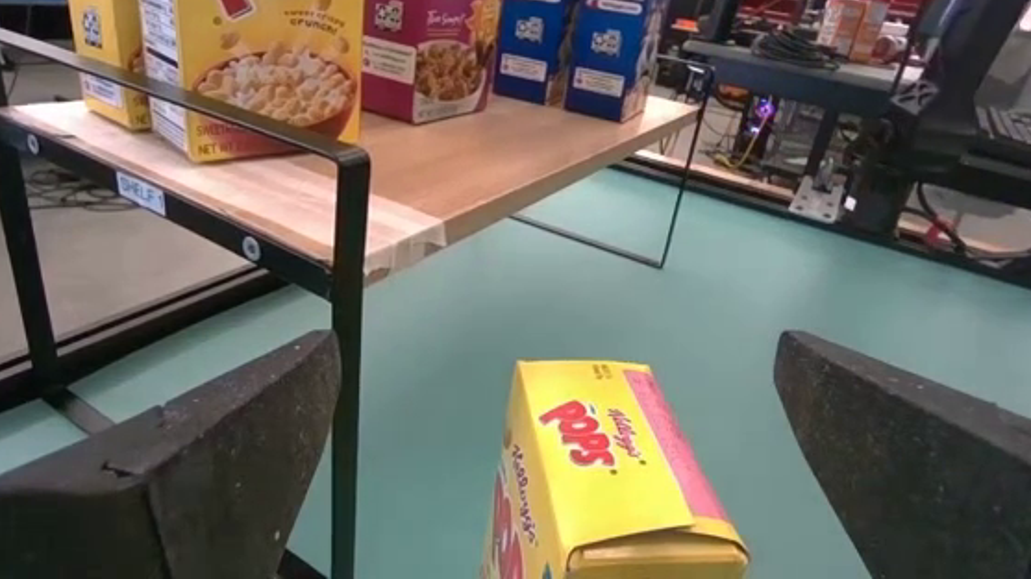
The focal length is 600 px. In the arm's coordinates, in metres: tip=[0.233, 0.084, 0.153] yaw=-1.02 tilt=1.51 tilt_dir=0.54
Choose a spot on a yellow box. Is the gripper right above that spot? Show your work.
Yellow box: pixel (604, 467)
Going straight down, the gripper lands: below the picture
Offset right in the picture: about 0.019 m
Offset up in the picture: about 0.019 m
Picture right, in the arm's axes = (cos(yaw), sin(yaw)) = (cos(-1.02), sin(-1.02)) = (0.523, -0.852)
Picture up, in the arm's axes = (-sin(yaw), cos(yaw)) = (0.852, 0.523)
Move = offset right * picture right + offset up * picture up = 0.019 * (0.523, -0.852) + 0.019 * (0.852, 0.523) = (0.026, -0.006) m
New position = tip + move = (0.233, 0.084) + (0.026, -0.006) = (0.259, 0.078) m
Distance to move = sqrt(0.026^2 + (-0.006)^2) = 0.027 m
Lined up (within 0.02 m)? 0.027 >= 0.02, so no
